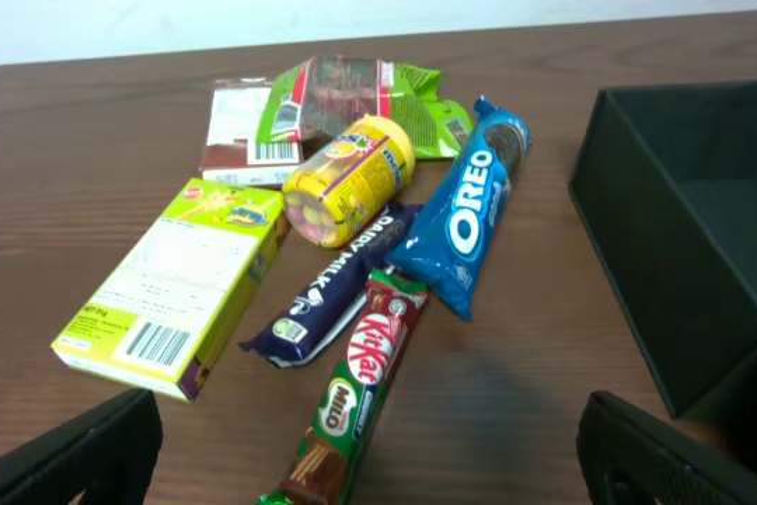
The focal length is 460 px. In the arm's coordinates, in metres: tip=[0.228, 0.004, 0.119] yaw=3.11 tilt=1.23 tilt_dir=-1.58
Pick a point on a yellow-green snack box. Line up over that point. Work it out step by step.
Yellow-green snack box: pixel (145, 335)
Going straight down, the gripper lands: below the image
Error right in the image ≈ -0.123 m
Error up in the image ≈ 0.093 m
Image right, in the arm's axes = (cos(yaw), sin(yaw)) = (cos(3.11), sin(3.11)) = (-1.000, 0.032)
Image up, in the arm's axes = (-sin(yaw), cos(yaw)) = (-0.032, -1.000)
Move = error right × image right + error up × image up = -0.123 × (-1.000, 0.032) + 0.093 × (-0.032, -1.000) = (0.120, -0.097) m
Goal = tip + move = (0.228, 0.004) + (0.120, -0.097) = (0.348, -0.093) m
Distance to move = √(0.120² + (-0.097)²) = 0.154 m
Lined up before the move (within 0.02 m)? 0.154 ≥ 0.02, so no
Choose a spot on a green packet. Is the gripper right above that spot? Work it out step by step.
Green packet: pixel (338, 89)
Going straight down, the gripper lands: below the image
Error right in the image ≈ -0.030 m
Error up in the image ≈ 0.337 m
Image right, in the arm's axes = (cos(yaw), sin(yaw)) = (cos(3.11), sin(3.11)) = (-1.000, 0.032)
Image up, in the arm's axes = (-sin(yaw), cos(yaw)) = (-0.032, -1.000)
Move = error right × image right + error up × image up = -0.030 × (-1.000, 0.032) + 0.337 × (-0.032, -1.000) = (0.019, -0.338) m
Goal = tip + move = (0.228, 0.004) + (0.019, -0.338) = (0.247, -0.334) m
Distance to move = √(0.019² + (-0.338)²) = 0.339 m
Lined up (within 0.02 m)? 0.339 ≥ 0.02, so no
